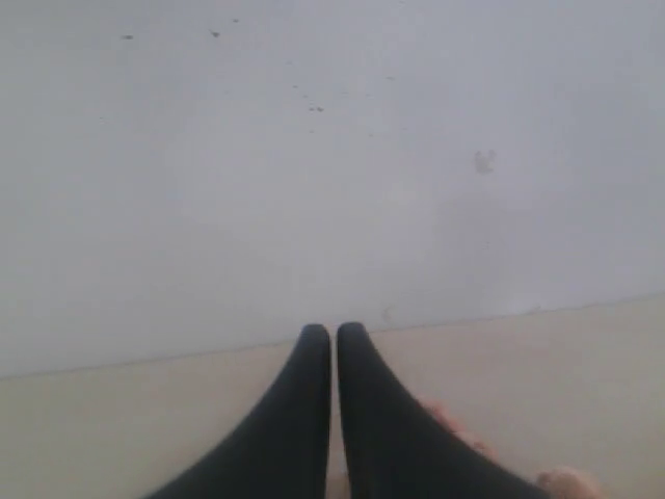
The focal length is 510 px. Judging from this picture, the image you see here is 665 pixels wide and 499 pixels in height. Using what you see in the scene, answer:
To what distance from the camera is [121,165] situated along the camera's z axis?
60.8cm

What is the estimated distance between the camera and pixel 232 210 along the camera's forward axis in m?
0.64

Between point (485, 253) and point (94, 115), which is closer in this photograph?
point (94, 115)

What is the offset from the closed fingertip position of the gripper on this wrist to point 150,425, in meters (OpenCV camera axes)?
(-0.202, 0.189, 0.452)

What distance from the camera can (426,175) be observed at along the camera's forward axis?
0.67 metres

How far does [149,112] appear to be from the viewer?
0.60 meters

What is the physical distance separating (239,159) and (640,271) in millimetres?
611

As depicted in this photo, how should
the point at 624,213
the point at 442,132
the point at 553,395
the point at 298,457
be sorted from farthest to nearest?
the point at 624,213
the point at 442,132
the point at 553,395
the point at 298,457

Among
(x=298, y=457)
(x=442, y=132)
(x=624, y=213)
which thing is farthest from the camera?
(x=624, y=213)

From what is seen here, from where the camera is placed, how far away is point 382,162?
0.66 m

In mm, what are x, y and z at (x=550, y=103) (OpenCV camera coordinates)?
(285, -160, 669)

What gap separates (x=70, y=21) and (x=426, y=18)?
400 millimetres

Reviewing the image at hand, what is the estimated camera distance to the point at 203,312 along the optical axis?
67.7 centimetres

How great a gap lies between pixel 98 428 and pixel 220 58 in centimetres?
43.8

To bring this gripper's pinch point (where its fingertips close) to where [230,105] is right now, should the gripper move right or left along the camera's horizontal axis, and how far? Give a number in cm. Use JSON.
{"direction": "left", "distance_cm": 12.1}

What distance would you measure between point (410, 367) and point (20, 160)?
523 mm

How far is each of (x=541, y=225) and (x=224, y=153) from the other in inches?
17.50

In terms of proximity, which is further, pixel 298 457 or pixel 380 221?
pixel 380 221

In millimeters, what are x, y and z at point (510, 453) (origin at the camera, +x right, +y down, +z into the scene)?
(176, 222, 505)

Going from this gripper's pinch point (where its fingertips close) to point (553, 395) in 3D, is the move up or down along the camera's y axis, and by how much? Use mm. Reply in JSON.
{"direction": "down", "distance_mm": 159}

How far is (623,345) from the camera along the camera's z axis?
0.67m

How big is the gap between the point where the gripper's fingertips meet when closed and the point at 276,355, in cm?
58.7

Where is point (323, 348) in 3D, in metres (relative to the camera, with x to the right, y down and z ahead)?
(-0.001, 0.024, 0.102)

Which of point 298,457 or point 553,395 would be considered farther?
point 553,395

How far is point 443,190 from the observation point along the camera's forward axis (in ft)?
2.24

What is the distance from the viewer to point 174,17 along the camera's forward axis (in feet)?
1.88

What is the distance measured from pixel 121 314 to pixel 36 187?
0.18 metres
